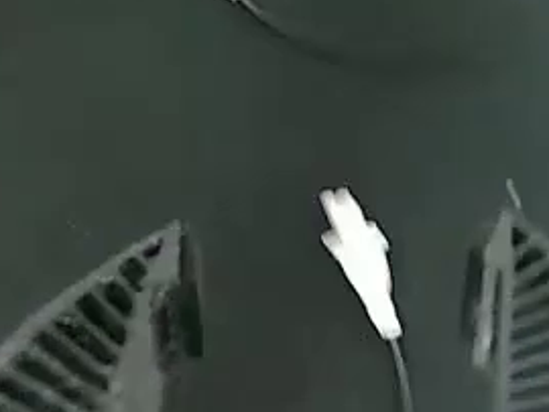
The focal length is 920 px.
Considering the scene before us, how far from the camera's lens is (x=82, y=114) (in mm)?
335

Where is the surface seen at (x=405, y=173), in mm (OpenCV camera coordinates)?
(53, -13, 375)

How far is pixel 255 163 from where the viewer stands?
35.5 cm

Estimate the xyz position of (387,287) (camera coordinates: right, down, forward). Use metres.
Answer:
(0.044, 0.031, 0.365)

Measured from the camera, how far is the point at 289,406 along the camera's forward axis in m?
0.346

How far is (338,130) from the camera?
1.209ft

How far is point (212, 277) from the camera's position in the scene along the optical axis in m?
0.344

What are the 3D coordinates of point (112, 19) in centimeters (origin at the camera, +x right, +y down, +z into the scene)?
(-6.1, -7.1, 34.4)

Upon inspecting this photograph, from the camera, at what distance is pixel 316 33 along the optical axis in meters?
0.372

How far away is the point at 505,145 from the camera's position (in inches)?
15.44

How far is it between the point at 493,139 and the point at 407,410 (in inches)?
4.64

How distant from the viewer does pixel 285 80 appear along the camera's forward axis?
364 mm

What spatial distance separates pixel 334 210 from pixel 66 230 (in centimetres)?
10.3

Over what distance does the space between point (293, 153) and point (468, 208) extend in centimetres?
7.8

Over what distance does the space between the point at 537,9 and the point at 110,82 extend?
0.642ft

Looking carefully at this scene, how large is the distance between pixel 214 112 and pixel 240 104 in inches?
0.45

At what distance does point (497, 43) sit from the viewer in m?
0.399

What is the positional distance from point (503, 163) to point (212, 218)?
130 millimetres
